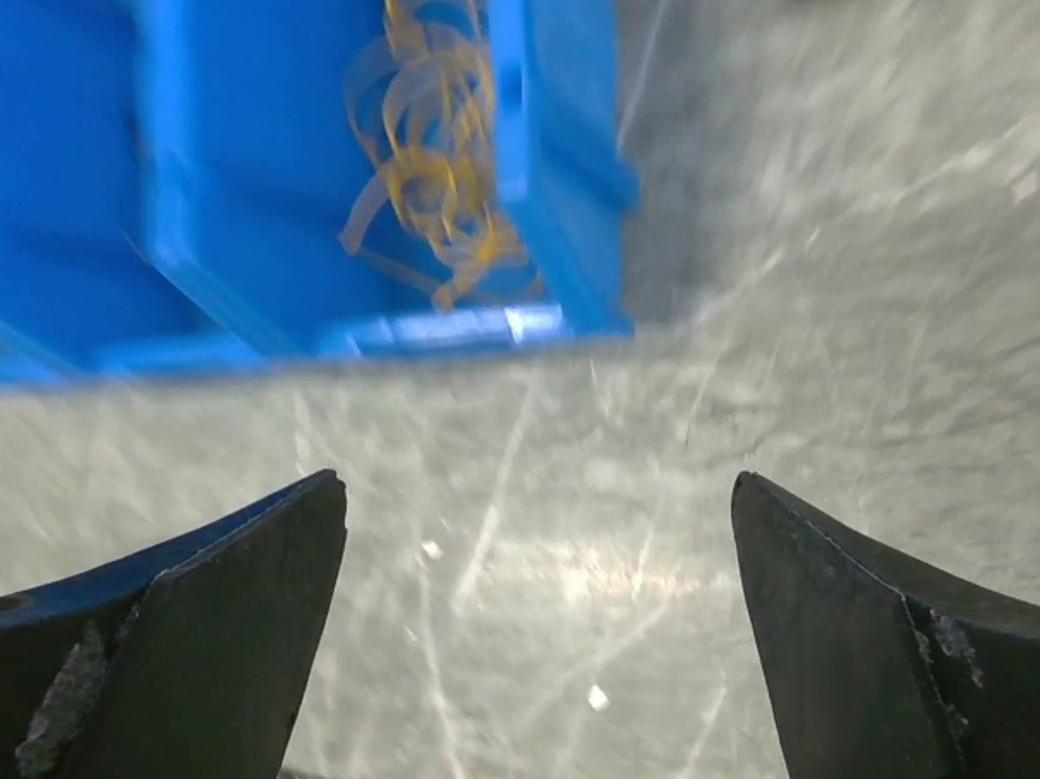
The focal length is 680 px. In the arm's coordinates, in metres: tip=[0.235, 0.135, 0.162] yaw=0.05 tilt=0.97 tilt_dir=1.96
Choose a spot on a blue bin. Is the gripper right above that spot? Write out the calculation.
Blue bin: pixel (184, 163)
Going straight down, the gripper lands at: (708, 451)
Offset right in the image ≈ -0.163 m
Offset up in the image ≈ 0.107 m
Image right, in the arm's axes = (cos(yaw), sin(yaw)) = (cos(0.05), sin(0.05)) = (0.999, 0.050)
Image up, in the arm's axes = (-sin(yaw), cos(yaw)) = (-0.050, 0.999)
Move = offset right · image right + offset up · image up = -0.163 · (0.999, 0.050) + 0.107 · (-0.050, 0.999) = (-0.168, 0.099) m
Goal = tip + move = (0.235, 0.135) + (-0.168, 0.099) = (0.067, 0.234) m
Length of the move = √((-0.168)² + 0.099²) = 0.195 m
Lined up (within 0.02 m)? 0.195 ≥ 0.02, so no
